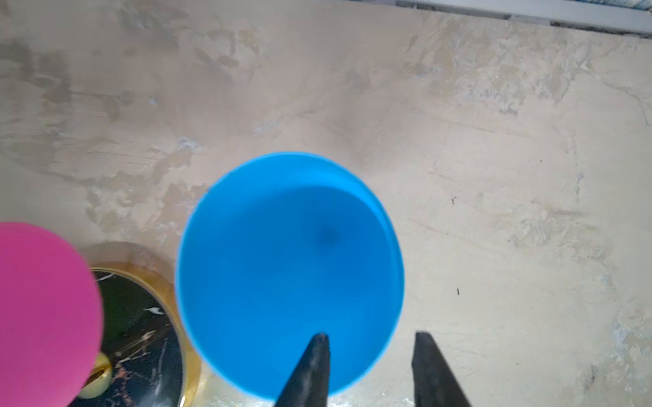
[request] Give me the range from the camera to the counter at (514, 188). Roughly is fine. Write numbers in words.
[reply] Twenty-six centimetres.
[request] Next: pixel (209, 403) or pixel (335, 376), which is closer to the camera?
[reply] Pixel (335, 376).
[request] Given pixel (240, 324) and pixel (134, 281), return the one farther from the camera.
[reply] Pixel (134, 281).
